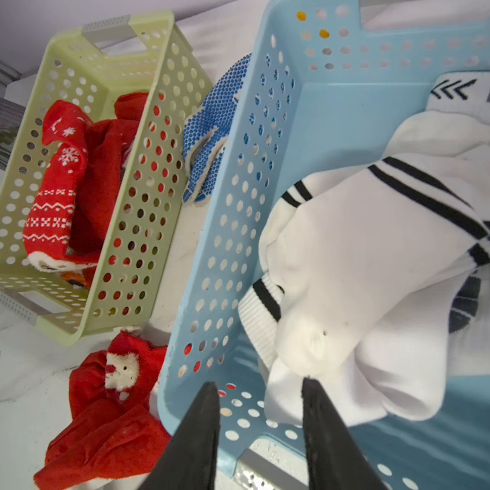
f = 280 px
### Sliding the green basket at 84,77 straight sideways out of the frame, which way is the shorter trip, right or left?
Left.

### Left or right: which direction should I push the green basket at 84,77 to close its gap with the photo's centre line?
Right.

